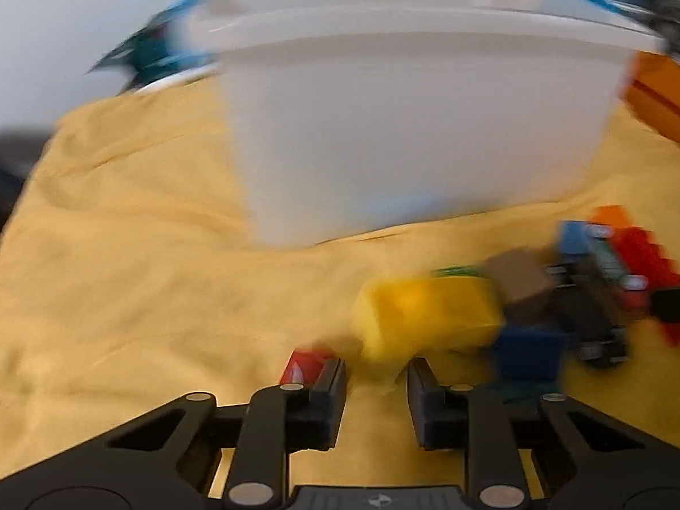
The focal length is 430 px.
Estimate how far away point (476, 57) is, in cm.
18.4
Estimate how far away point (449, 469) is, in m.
0.16
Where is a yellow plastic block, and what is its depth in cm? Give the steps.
Pixel: (402, 319)
Endpoints: (416, 278), (437, 350)
Size in the image = sqrt((437 - 416)^2 + (350 - 278)^2) = 75 px
Physical size: about 3.2 cm
Depth = focal length * physical size / size in the image = 430 * 3.2 / 75 = 18.3 cm
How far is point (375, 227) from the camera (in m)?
0.26
